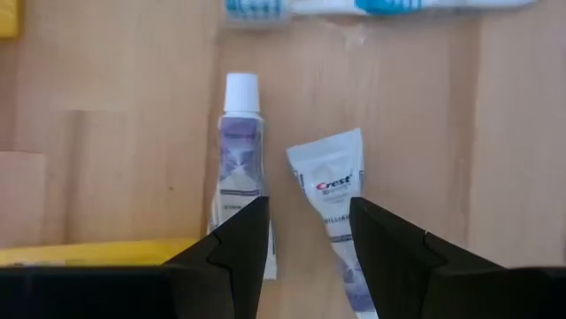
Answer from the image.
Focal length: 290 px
Question: Suppose I flip the picture like a mirror. Where does the white tube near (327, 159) land relative to the white cap near (242, 91): left or right?
Answer: left

Question: If crop_x is updated from the white cap near (242, 91)'s center x to the white tube's center x, does the crop move toward the left or right?
Answer: right

